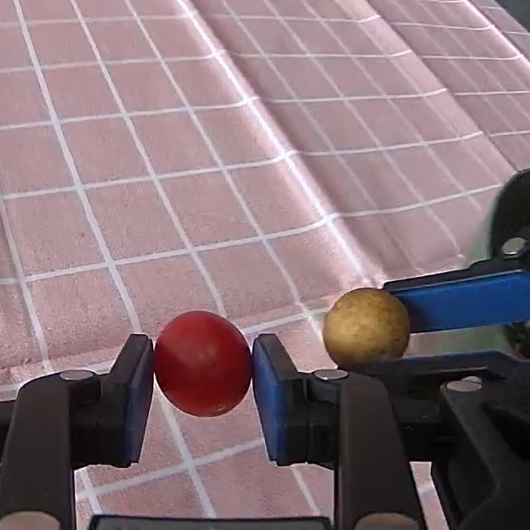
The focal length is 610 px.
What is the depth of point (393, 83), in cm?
43.0
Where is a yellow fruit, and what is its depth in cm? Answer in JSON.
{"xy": [368, 324], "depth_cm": 16.3}
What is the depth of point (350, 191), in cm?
33.4
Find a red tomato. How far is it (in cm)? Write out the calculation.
Position in the image: (204, 358)
Edge pixels: (202, 311), (202, 416)
Span in pixels = 416 - 311 = 105 px
True span: about 2.7 cm
Depth = focal length * true span / span in pixels = 610 * 2.7 / 105 = 15.7 cm
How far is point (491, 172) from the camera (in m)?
0.39
